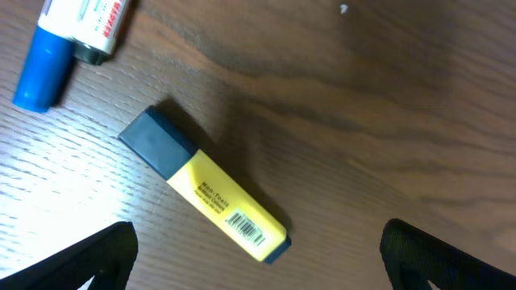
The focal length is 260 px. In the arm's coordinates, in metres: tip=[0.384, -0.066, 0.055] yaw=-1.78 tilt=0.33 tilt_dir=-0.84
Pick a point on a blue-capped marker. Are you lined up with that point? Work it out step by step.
Blue-capped marker: at (49, 60)
Where the gripper would land: (237, 191)
Offset right in the picture ~ -0.086 m
Offset up in the picture ~ 0.067 m
Picture right, in the arm's axes = (cos(yaw), sin(yaw)) = (cos(-1.78), sin(-1.78)) = (-0.208, -0.978)
Picture up, in the arm's axes = (-sin(yaw), cos(yaw)) = (0.978, -0.208)
Move = offset right * picture right + offset up * picture up = -0.086 * (-0.208, -0.978) + 0.067 * (0.978, -0.208) = (0.083, 0.070) m
Target = tip + move = (0.384, -0.066) + (0.083, 0.070) = (0.467, 0.004) m
Length of the move = sqrt(0.083**2 + 0.070**2) = 0.109 m
Lined up (within 0.02 m)? 0.109 >= 0.02, so no
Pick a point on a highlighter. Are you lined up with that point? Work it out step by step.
Highlighter: at (190, 172)
Where the gripper would land: (237, 191)
Offset right in the picture ~ -0.024 m
Offset up in the picture ~ 0.012 m
Picture right, in the arm's axes = (cos(yaw), sin(yaw)) = (cos(-1.78), sin(-1.78)) = (-0.208, -0.978)
Picture up, in the arm's axes = (-sin(yaw), cos(yaw)) = (0.978, -0.208)
Move = offset right * picture right + offset up * picture up = -0.024 * (-0.208, -0.978) + 0.012 * (0.978, -0.208) = (0.017, 0.021) m
Target = tip + move = (0.384, -0.066) + (0.017, 0.021) = (0.401, -0.045) m
Length of the move = sqrt(0.017**2 + 0.021**2) = 0.027 m
Lined up (within 0.02 m)? 0.027 >= 0.02, so no
